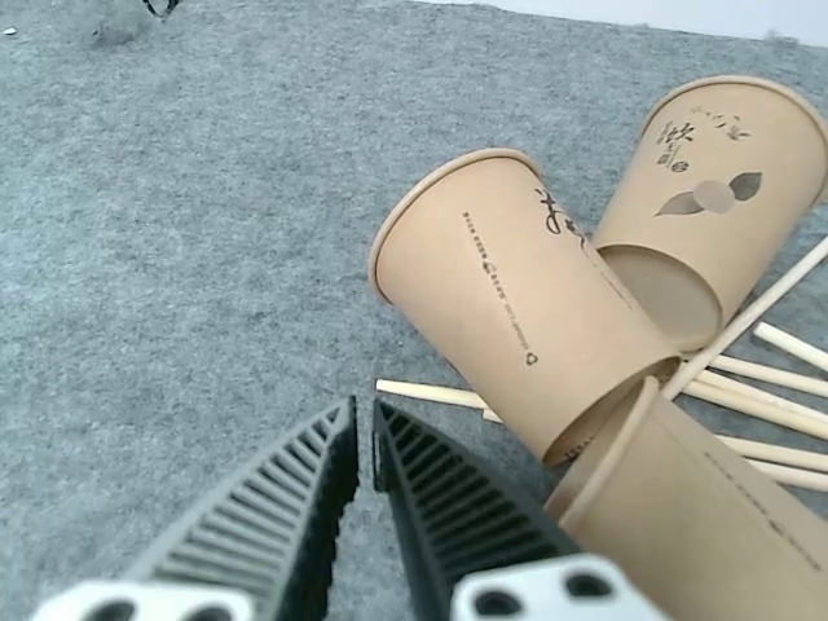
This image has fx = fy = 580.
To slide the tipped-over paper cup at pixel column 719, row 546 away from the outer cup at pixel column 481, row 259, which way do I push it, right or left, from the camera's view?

right

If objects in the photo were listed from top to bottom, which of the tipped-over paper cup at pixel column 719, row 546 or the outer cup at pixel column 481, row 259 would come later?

the tipped-over paper cup

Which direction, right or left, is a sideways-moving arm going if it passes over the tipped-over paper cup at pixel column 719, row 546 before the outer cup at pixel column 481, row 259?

left

